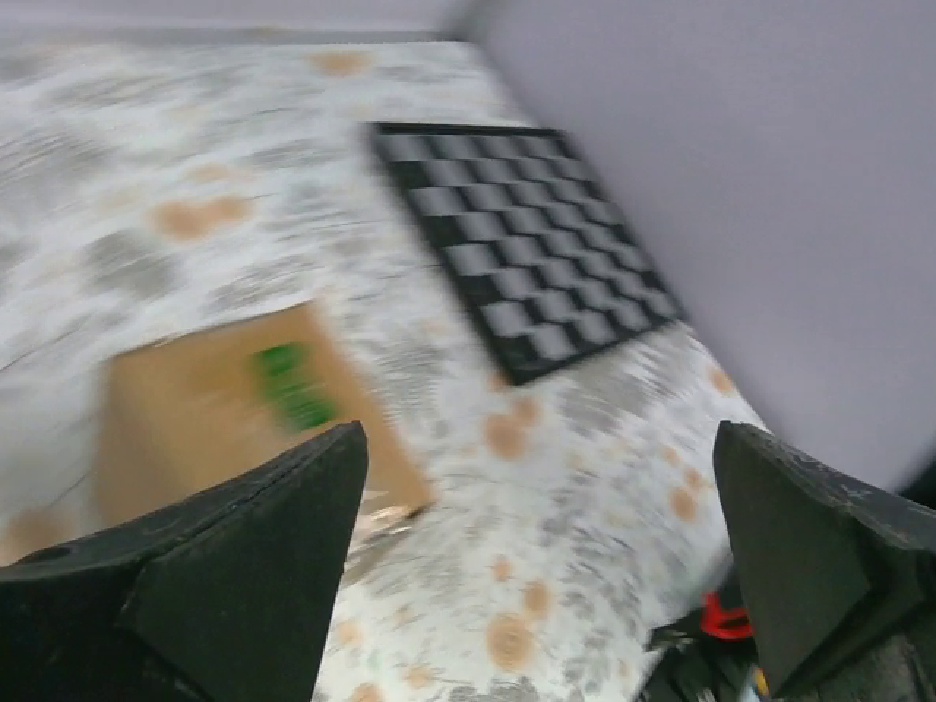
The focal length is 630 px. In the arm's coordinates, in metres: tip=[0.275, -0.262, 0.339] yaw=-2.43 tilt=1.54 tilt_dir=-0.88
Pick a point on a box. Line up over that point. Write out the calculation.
Box: pixel (225, 394)
Where the gripper would land: (230, 675)
Gap right in the picture ≈ -0.062 m
Gap up in the picture ≈ 0.069 m
Picture right, in the arm's axes = (cos(yaw), sin(yaw)) = (cos(-2.43), sin(-2.43)) = (-0.757, -0.653)
Picture up, in the arm's axes = (-sin(yaw), cos(yaw)) = (0.653, -0.757)
Move = gap right × picture right + gap up × picture up = -0.062 × (-0.757, -0.653) + 0.069 × (0.653, -0.757) = (0.092, -0.012) m
New position = tip + move = (0.275, -0.262) + (0.092, -0.012) = (0.367, -0.274) m
Length of the move = √(0.092² + (-0.012)²) = 0.093 m
Lined up already (within 0.02 m)? 0.093 ≥ 0.02, so no
